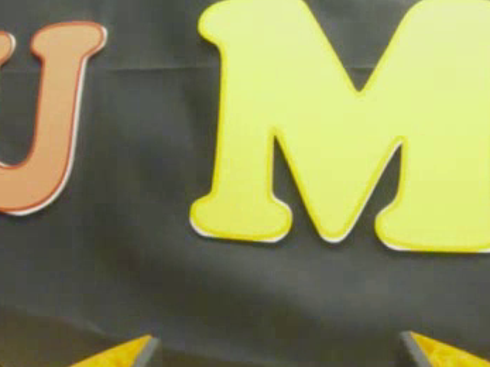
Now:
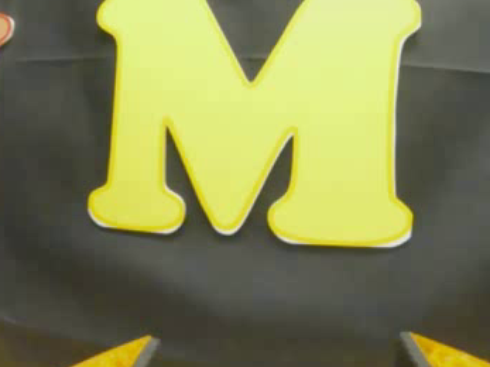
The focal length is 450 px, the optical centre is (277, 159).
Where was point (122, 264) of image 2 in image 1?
[224, 274]
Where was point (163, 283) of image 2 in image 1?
[266, 291]
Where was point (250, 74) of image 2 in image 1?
[358, 83]
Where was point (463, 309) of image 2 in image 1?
out of view
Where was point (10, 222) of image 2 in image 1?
[105, 231]
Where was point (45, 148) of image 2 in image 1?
[145, 157]
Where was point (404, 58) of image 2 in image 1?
out of view
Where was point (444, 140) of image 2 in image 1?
out of view
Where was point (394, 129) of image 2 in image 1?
out of view
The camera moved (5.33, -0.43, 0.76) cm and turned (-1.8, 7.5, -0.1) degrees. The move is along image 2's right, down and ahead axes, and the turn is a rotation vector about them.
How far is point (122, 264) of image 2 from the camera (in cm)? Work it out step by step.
Match in image 1: (224, 274)
Lens distortion: too large to triangulate
Depth ≈ 48.2 cm
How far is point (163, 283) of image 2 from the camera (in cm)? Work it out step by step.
Match in image 1: (266, 291)
Lens distortion: too large to triangulate
Depth ≈ 47.7 cm
